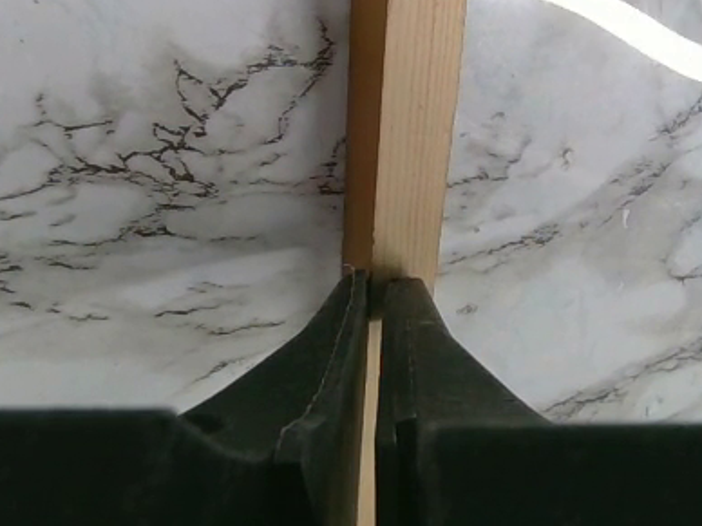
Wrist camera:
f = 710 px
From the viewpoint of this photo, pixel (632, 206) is 19.0 centimetres away.
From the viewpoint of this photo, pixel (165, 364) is 17.3 centimetres away.
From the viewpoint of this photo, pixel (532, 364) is 21.6 centimetres away.
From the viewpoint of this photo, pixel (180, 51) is 13.2 centimetres away.
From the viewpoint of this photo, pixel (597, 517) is 3.1 centimetres away.
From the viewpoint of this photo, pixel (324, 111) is 14.7 centimetres away.
